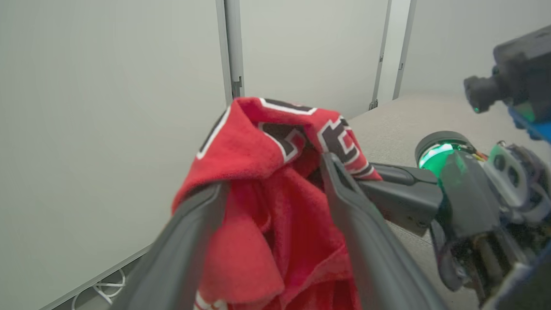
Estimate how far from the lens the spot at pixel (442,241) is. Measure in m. ~0.113 meters.
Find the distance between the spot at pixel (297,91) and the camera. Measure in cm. ~95.1 centimeters.
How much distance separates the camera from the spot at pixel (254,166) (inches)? ~3.5 inches.
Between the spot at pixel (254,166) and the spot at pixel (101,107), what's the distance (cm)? ~56.6 centimeters.
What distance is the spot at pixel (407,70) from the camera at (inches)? ~50.3 inches.
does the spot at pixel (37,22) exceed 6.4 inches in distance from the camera Yes.
